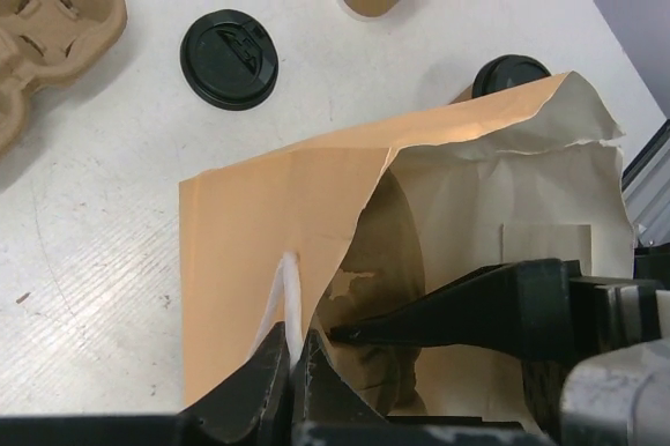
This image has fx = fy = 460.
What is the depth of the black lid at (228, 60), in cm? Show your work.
True size ≈ 8.5 cm
Edge pixels: (185, 75), (273, 46)
Size in the image = √((273 - 185)² + (75 - 46)²) = 93 px
Distance from the camera = focal length × true size / size in the image = 460 × 8.5 / 93 = 42.0 cm
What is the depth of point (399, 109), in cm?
47.7
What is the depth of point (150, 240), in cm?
39.9
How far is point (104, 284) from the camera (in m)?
0.387
